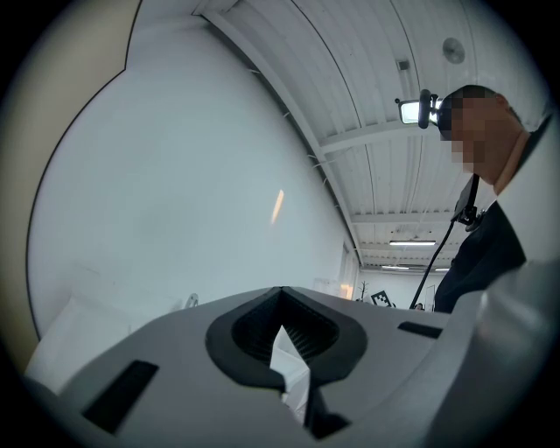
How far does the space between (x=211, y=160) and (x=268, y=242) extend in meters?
0.712

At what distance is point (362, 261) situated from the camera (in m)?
5.130

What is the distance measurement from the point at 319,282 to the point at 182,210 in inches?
48.04

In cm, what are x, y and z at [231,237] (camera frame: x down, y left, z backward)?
(9.4, 30.2, -80.0)

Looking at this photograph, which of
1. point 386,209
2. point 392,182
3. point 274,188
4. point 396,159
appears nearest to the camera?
point 274,188

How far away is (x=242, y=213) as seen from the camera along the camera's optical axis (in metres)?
0.871

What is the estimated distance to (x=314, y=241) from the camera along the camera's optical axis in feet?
5.647

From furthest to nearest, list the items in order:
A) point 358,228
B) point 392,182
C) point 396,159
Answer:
point 358,228
point 392,182
point 396,159

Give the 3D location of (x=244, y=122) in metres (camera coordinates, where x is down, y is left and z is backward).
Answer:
(-0.784, 0.273, -0.869)

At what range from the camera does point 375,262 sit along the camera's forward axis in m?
4.805

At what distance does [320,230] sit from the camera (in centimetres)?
188.9

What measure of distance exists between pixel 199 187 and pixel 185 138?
0.294 meters

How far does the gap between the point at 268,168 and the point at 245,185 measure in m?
0.302

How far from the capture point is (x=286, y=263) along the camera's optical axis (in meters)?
1.231

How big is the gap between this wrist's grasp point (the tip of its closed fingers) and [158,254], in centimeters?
68.8

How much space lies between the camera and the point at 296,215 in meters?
1.378

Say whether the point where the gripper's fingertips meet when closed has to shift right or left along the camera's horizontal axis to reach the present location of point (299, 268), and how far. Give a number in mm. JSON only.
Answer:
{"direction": "right", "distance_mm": 214}

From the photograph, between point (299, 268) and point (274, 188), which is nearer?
point (274, 188)

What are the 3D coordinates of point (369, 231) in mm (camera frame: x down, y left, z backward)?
(247, -2499, -3266)

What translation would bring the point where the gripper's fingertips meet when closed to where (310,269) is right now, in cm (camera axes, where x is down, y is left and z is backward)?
(55.3, -38.2, -150.5)

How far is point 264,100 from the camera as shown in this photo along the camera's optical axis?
1.034 m

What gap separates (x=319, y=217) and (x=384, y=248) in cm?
342.5

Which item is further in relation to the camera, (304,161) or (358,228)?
(358,228)

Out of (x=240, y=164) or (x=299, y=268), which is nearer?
(x=240, y=164)

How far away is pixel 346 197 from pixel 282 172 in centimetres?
175.0

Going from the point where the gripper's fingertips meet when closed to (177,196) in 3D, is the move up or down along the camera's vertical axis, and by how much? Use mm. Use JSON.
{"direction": "up", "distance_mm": 184}

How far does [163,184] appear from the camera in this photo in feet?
1.644
